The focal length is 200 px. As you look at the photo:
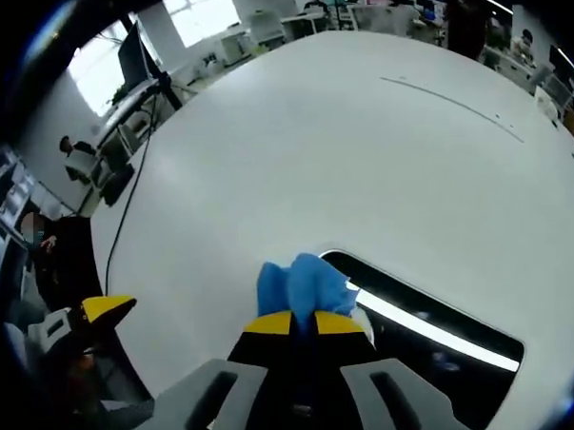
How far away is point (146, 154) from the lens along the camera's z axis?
1.181 feet

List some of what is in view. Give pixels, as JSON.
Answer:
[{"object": "mirror", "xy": [434, 347]}, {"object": "windows", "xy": [202, 10]}]

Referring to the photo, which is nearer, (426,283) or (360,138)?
(426,283)

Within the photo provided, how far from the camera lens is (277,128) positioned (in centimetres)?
25.4

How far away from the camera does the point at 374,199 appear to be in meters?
0.17

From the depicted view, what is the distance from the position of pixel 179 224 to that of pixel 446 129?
36.3 cm

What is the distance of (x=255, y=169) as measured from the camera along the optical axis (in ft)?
0.73

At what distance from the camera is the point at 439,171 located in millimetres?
162

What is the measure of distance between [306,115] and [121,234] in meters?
0.34

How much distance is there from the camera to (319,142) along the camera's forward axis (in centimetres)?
22.0

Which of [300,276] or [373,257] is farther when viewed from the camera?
[373,257]

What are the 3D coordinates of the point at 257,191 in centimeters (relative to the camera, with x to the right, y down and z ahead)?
(-3.0, -2.4, 20.5)

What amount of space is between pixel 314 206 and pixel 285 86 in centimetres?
28.6

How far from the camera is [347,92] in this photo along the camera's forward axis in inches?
10.62

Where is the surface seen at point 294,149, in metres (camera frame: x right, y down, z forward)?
(0.008, -0.075, 0.223)

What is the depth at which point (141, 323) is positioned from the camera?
0.525 feet

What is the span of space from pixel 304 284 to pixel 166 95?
847mm

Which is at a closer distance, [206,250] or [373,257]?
[373,257]
